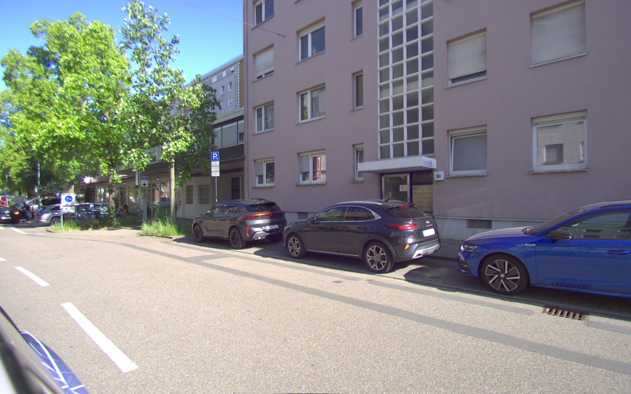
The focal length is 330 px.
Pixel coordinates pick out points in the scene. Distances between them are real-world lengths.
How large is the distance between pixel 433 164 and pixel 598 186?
3985mm

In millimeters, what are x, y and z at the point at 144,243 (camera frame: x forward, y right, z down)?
(13192, -6669, 1847)

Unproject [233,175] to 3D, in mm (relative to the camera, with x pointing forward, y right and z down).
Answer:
(23795, -5621, -1460)

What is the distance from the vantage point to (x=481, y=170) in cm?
978

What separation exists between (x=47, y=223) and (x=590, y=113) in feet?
92.8

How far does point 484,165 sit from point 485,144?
62 cm

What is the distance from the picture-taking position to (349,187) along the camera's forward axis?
12907mm

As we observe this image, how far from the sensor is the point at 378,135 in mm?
12067

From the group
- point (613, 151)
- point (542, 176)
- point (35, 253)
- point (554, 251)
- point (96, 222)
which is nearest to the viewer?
point (554, 251)

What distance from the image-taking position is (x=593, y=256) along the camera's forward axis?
452cm

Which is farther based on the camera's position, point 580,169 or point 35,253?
point 35,253

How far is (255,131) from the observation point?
1749 centimetres

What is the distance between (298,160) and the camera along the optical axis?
15120mm

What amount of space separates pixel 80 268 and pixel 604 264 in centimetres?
1004

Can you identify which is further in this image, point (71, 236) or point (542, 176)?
point (71, 236)

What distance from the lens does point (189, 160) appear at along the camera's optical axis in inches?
666

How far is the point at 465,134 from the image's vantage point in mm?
10278

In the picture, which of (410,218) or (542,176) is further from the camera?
(542,176)

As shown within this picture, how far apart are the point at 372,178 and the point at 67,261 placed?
9670mm

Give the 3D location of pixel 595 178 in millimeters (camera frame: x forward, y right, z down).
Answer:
(7815, 6788, -410)

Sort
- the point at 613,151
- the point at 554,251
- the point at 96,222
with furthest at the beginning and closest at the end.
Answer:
the point at 96,222
the point at 613,151
the point at 554,251

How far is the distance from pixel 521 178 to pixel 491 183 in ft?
2.46

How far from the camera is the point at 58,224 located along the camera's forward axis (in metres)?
19.3
